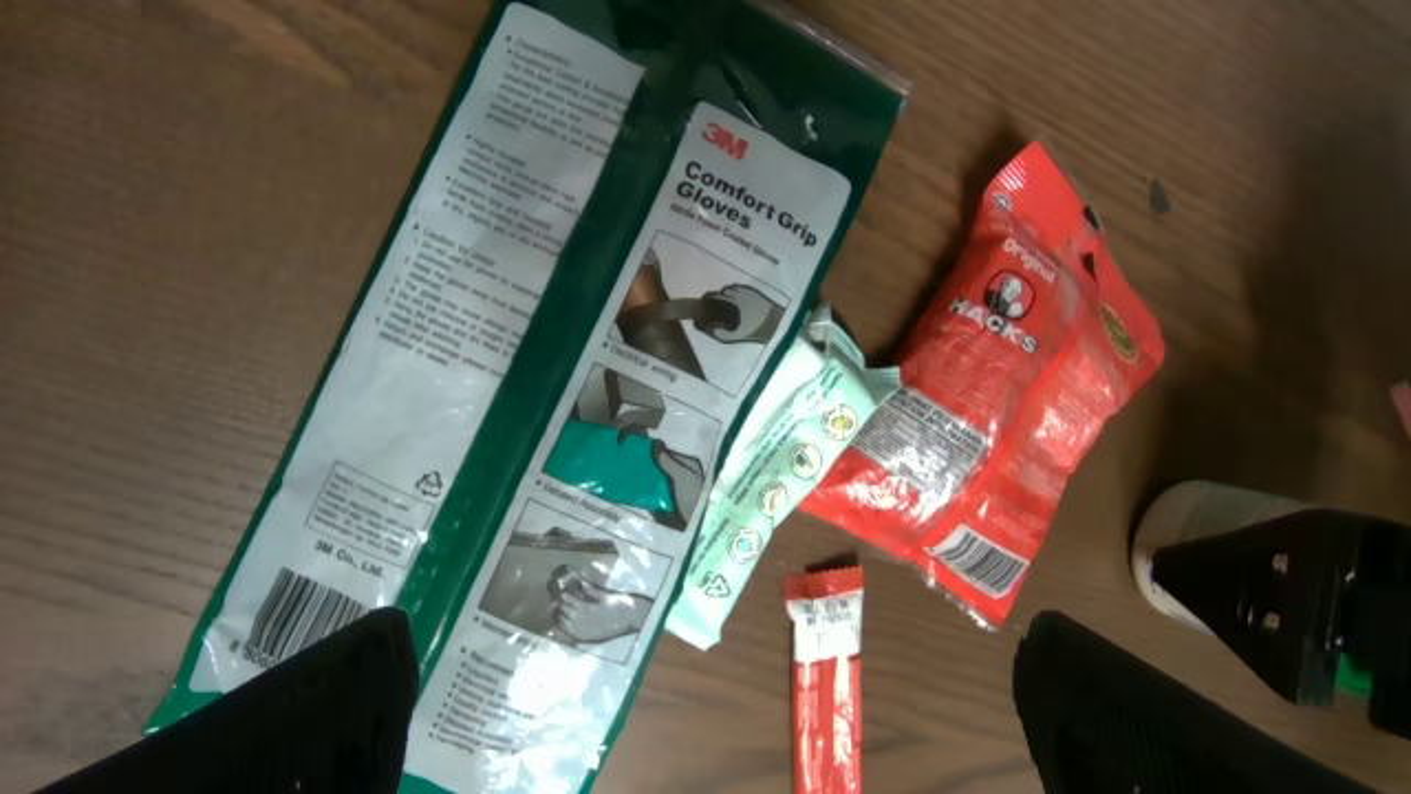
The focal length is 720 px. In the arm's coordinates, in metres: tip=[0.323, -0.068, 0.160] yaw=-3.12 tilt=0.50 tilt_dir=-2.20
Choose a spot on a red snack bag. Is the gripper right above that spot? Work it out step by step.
Red snack bag: pixel (1030, 353)
Where the gripper would land: (570, 476)
Gap right in the image ≈ 0.165 m
Gap up in the image ≈ 0.039 m
Image right, in the arm's axes = (cos(yaw), sin(yaw)) = (cos(-3.12), sin(-3.12)) = (-1.000, -0.022)
Image up, in the arm's axes = (-sin(yaw), cos(yaw)) = (0.022, -1.000)
Move = gap right · image right + gap up · image up = 0.165 · (-1.000, -0.022) + 0.039 · (0.022, -1.000) = (-0.164, -0.043) m
New position = tip + move = (0.323, -0.068) + (-0.164, -0.043) = (0.159, -0.111) m
Distance to move = √((-0.164)² + (-0.043)²) = 0.170 m
Lined up (within 0.02 m)? 0.170 ≥ 0.02, so no
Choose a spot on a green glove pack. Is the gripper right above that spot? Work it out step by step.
Green glove pack: pixel (664, 129)
Where the gripper would land: (570, 476)
Gap right in the image ≈ 0.031 m
Gap up in the image ≈ 0.112 m
Image right, in the arm's axes = (cos(yaw), sin(yaw)) = (cos(-3.12), sin(-3.12)) = (-1.000, -0.022)
Image up, in the arm's axes = (-sin(yaw), cos(yaw)) = (0.022, -1.000)
Move = gap right · image right + gap up · image up = 0.031 · (-1.000, -0.022) + 0.112 · (0.022, -1.000) = (-0.029, -0.113) m
New position = tip + move = (0.323, -0.068) + (-0.029, -0.113) = (0.294, -0.181) m
Distance to move = √((-0.029)² + (-0.113)²) = 0.117 m
Lined up (within 0.02 m)? 0.117 ≥ 0.02, so no
